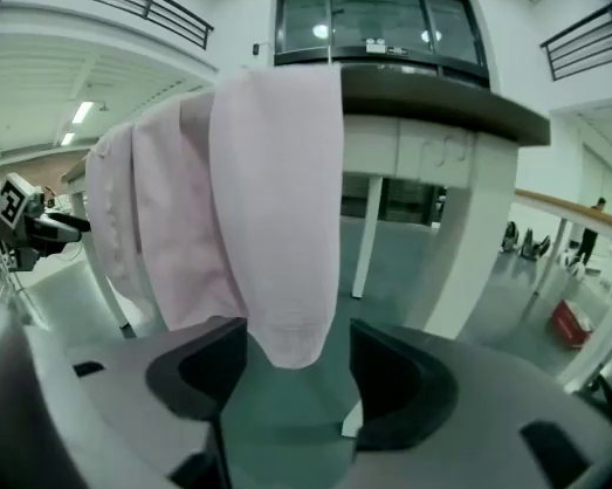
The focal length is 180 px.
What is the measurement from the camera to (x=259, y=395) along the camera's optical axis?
531 millimetres

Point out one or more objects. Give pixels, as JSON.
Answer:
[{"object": "hem", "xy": [296, 357]}]

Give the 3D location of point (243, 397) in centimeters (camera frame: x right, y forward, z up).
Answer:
(-21.9, 52.0, -57.2)

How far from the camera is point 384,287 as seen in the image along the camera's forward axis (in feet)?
3.84

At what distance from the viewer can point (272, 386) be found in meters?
0.57

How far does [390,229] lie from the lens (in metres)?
2.29

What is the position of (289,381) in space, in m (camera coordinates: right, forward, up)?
(-0.056, 0.594, -0.538)

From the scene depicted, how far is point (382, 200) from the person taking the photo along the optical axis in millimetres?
2572

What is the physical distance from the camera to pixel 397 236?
81.24 inches

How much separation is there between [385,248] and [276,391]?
159.4 cm

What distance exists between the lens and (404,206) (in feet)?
8.25

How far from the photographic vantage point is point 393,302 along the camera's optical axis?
1030 mm
